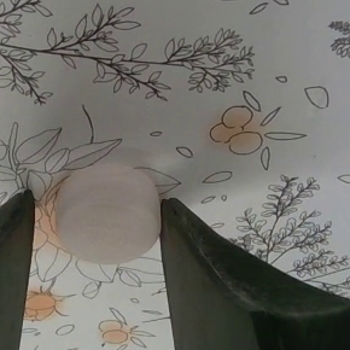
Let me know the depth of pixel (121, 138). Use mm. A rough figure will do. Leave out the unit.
135

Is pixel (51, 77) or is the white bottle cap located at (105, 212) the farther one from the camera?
white bottle cap located at (105, 212)

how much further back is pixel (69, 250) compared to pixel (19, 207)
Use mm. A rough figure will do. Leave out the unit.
22

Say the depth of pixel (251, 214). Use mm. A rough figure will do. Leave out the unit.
162

